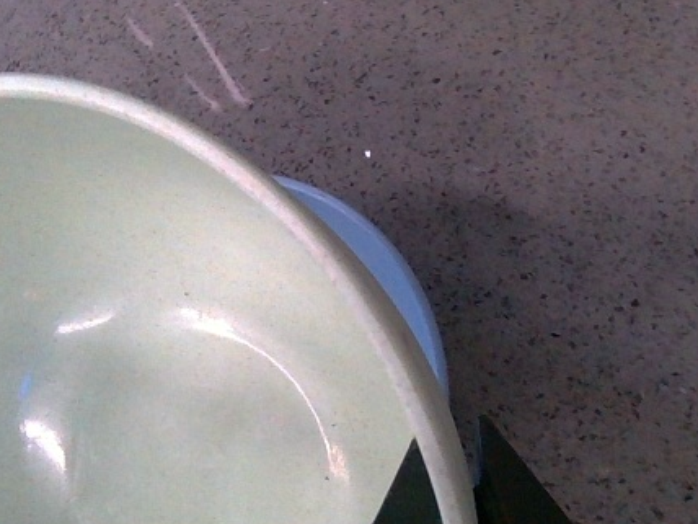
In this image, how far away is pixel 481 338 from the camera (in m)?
0.218

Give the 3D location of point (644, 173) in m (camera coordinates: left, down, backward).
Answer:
(-0.102, -0.030, -0.220)

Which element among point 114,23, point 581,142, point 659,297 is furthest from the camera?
point 114,23

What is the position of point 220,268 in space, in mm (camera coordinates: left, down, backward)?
(25, 1, -128)

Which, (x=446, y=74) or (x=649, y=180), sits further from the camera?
(x=446, y=74)

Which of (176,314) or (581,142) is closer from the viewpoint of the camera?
(176,314)

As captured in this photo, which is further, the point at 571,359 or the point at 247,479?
the point at 571,359

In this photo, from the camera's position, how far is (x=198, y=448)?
14.4cm

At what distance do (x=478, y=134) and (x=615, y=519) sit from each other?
14.0cm

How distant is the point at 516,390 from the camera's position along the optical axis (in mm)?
210

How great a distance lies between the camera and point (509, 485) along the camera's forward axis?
0.079 meters

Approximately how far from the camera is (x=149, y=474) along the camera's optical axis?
0.479ft

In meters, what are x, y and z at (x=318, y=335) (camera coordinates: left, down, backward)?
(0.006, 0.014, -0.125)

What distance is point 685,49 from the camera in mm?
229

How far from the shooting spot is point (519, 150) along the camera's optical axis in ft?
0.771

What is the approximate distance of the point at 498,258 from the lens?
0.225m

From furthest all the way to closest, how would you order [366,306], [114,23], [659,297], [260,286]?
1. [114,23]
2. [659,297]
3. [260,286]
4. [366,306]

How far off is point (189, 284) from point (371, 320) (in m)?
0.070

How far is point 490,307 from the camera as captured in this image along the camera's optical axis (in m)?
0.221

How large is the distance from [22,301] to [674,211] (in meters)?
0.195

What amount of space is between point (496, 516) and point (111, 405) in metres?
0.102

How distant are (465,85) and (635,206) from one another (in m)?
0.078

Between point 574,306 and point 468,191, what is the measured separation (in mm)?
56
